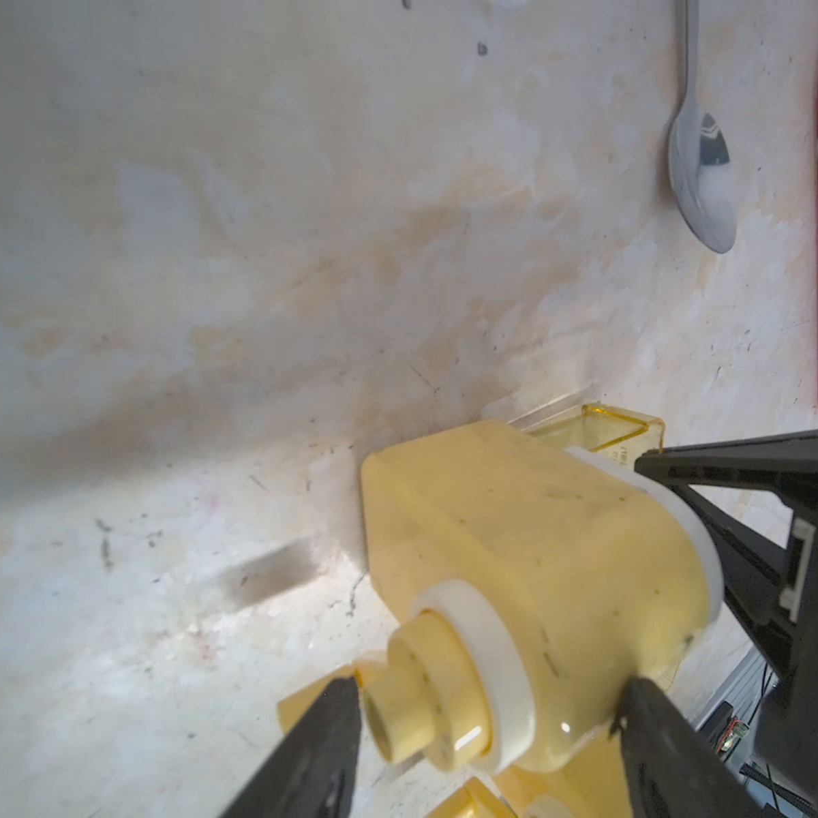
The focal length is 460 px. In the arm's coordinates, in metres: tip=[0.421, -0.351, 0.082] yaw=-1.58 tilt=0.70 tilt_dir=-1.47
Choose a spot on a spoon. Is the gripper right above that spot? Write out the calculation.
Spoon: pixel (702, 177)
Going straight down, the gripper lands at: (469, 680)
Gap right in the image ~ 0.155 m
Gap up in the image ~ 0.096 m
Image right, in the arm's axes = (cos(yaw), sin(yaw)) = (cos(-1.58), sin(-1.58)) = (-0.009, -1.000)
Image up, in the arm's axes = (-sin(yaw), cos(yaw)) = (1.000, -0.009)
Move = gap right * image right + gap up * image up = 0.155 * (-0.009, -1.000) + 0.096 * (1.000, -0.009) = (0.095, -0.156) m
Goal = tip + move = (0.421, -0.351) + (0.095, -0.156) = (0.516, -0.507) m
Length of the move = sqrt(0.095**2 + (-0.156)**2) = 0.183 m
Lined up (within 0.02 m)? 0.183 >= 0.02, so no
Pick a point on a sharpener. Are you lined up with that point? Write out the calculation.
Sharpener: pixel (528, 560)
Going straight down, the gripper lands at: (469, 680)
Gap right in the image ~ 0.013 m
Gap up in the image ~ 0.025 m
Image right, in the arm's axes = (cos(yaw), sin(yaw)) = (cos(-1.58), sin(-1.58)) = (-0.009, -1.000)
Image up, in the arm's axes = (-sin(yaw), cos(yaw)) = (1.000, -0.009)
Move = gap right * image right + gap up * image up = 0.013 * (-0.009, -1.000) + 0.025 * (1.000, -0.009) = (0.025, -0.013) m
Goal = tip + move = (0.421, -0.351) + (0.025, -0.013) = (0.446, -0.364) m
Length of the move = sqrt(0.025**2 + (-0.013)**2) = 0.028 m
Lined up (within 0.02 m)? 0.028 >= 0.02, so no
